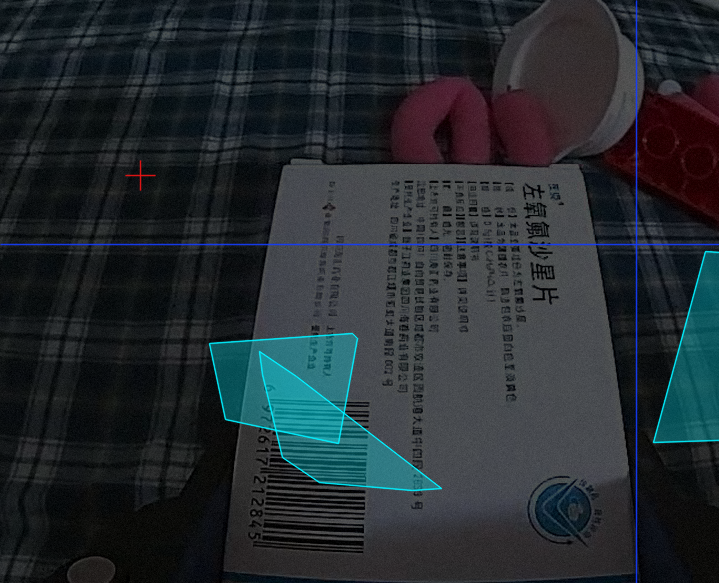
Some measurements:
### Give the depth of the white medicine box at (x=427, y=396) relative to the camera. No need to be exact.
The white medicine box at (x=427, y=396) appears at a camera distance of 11 centimeters.

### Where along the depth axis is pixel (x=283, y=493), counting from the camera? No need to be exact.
Measured from the camera, pixel (x=283, y=493) is 10 centimeters away.

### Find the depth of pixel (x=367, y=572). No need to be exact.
Pixel (x=367, y=572) lies at roughly 9 centimeters from the camera.

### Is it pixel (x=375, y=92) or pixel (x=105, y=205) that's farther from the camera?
Depth comparison of pixel (x=375, y=92) and pixel (x=105, y=205): the farther is pixel (x=375, y=92).

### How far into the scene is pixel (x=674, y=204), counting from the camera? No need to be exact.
In camera coordinates, pixel (x=674, y=204) has a depth of 24 centimeters.

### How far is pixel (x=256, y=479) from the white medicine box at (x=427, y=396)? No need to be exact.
From pixel (x=256, y=479) to the white medicine box at (x=427, y=396) it is 3 centimeters.

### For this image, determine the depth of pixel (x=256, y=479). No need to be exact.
Relative to the camera, pixel (x=256, y=479) sits at a depth of 10 centimeters.

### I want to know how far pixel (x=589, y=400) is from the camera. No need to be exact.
The estimated depth of pixel (x=589, y=400) from the camera is 11 centimeters.

